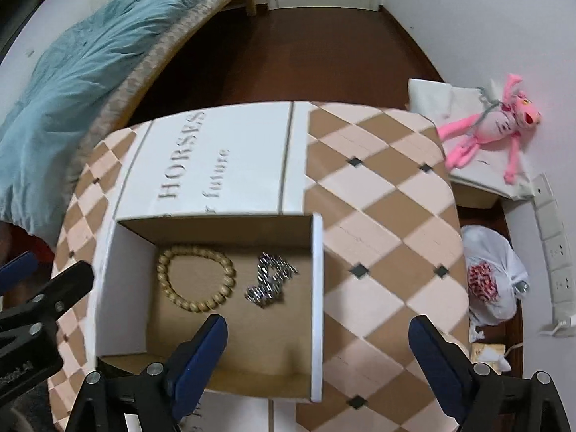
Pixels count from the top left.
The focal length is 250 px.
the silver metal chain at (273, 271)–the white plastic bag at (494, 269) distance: 556 mm
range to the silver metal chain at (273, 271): 215 mm
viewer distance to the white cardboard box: 248 mm
